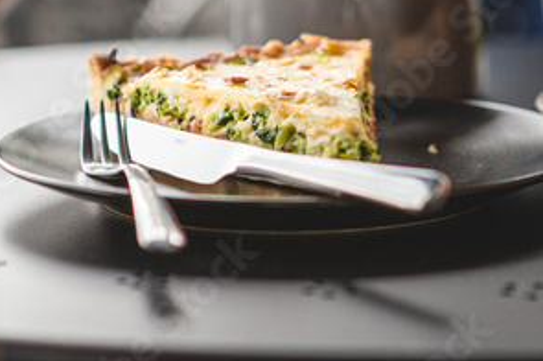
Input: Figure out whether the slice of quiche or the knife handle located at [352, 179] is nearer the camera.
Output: knife handle
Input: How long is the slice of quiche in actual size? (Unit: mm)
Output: 154
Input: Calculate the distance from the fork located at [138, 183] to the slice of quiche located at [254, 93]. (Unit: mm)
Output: 119
